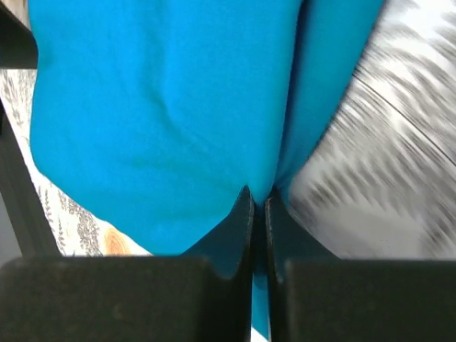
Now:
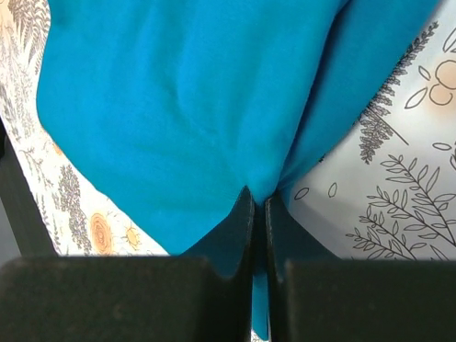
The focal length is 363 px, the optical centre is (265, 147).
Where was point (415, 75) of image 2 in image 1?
moved
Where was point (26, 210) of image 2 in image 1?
[25, 200]
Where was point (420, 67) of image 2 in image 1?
moved
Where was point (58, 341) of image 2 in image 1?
on the gripper
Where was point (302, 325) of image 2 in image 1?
on the gripper
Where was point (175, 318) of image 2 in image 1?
on the gripper
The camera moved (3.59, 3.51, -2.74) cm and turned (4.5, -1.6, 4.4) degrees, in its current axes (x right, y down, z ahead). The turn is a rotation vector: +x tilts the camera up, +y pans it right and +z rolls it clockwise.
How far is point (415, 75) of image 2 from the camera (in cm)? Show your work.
Same point in image 1: it moved, so can't triangulate
Estimated depth ~ 11.2 cm
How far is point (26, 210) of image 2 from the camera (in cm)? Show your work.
Same point in image 1: (25, 200)
Lens distortion: small
Without the rotation = (25, 200) rotated by (-4.5, 1.6, -4.4) degrees = (41, 246)
Shift in y = 246 - 210 = 36 px
Pixels from centre = 246 - 147 = 99 px
Depth = (focal length * move down - pixels from centre * move ahead) / shift = (363 * 3.51 - 99 * (-2.74)) / 36 = (1274.13 - (-271.26)) / 36 = 1545.39 / 36 = 42.9 cm
